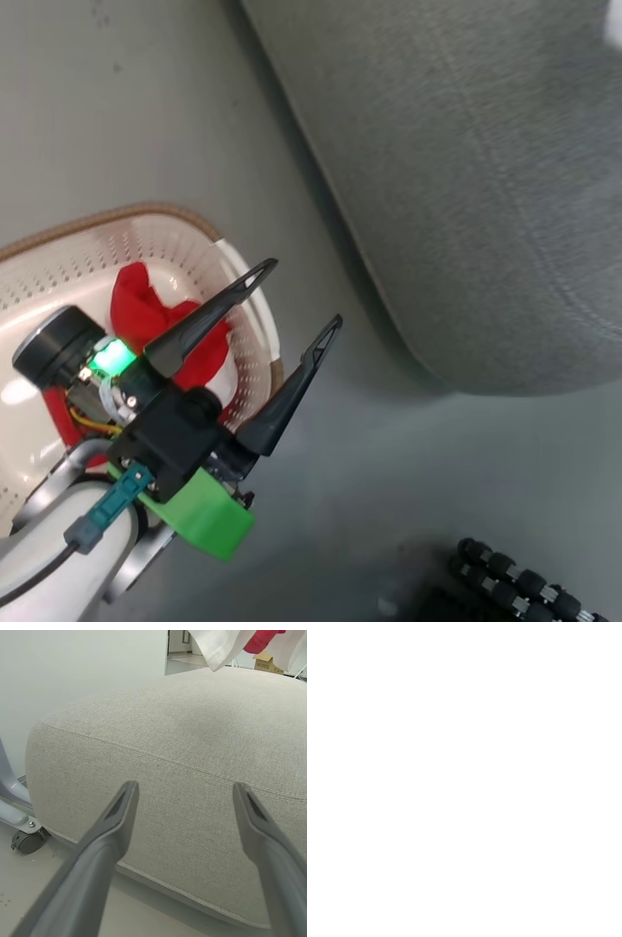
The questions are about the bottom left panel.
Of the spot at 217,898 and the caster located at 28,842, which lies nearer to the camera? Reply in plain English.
Weighing the spot at 217,898 against the caster located at 28,842 for camera distance, the nearer is the spot at 217,898.
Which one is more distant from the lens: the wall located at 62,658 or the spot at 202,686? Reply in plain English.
Out of the wall located at 62,658 and the spot at 202,686, the one further from the camera is the wall located at 62,658.
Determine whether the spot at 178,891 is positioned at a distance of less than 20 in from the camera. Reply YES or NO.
YES
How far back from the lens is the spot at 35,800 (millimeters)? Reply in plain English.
In this image, the depth of the spot at 35,800 is roughly 479 mm.
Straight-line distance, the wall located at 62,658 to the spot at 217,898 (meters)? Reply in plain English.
Going straight from the wall located at 62,658 to the spot at 217,898 covers 0.758 m.
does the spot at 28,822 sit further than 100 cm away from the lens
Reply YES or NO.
NO
